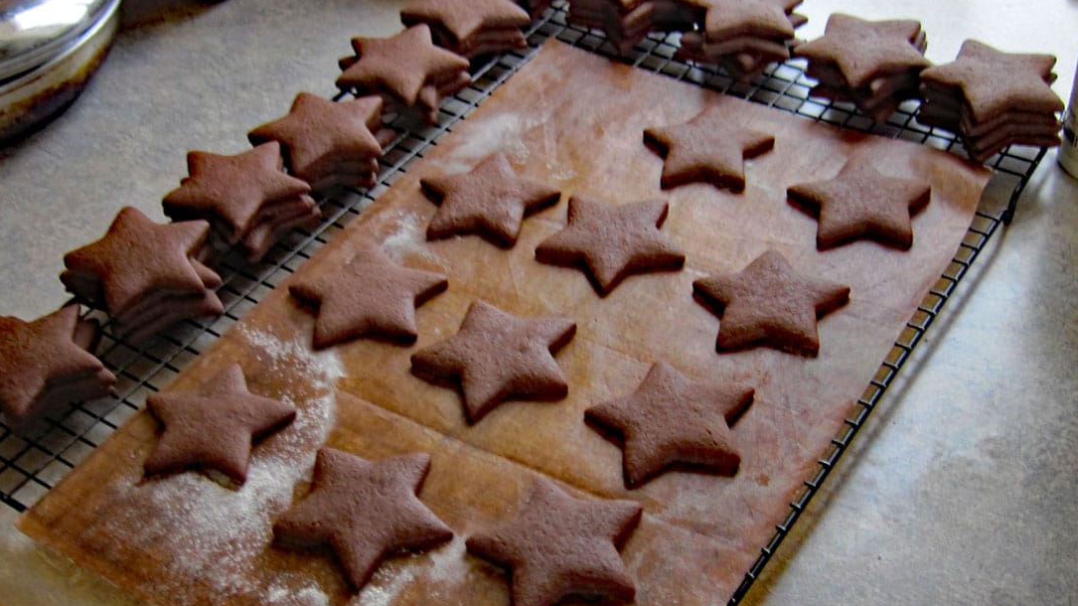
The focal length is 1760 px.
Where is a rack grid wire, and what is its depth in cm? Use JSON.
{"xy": [247, 284], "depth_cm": 77.5}
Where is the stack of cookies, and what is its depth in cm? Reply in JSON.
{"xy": [33, 367], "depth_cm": 70.0}
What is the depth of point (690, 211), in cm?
79.4
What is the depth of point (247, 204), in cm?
76.5
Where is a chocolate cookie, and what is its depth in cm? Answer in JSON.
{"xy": [363, 512], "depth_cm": 66.0}
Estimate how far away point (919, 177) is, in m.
0.80
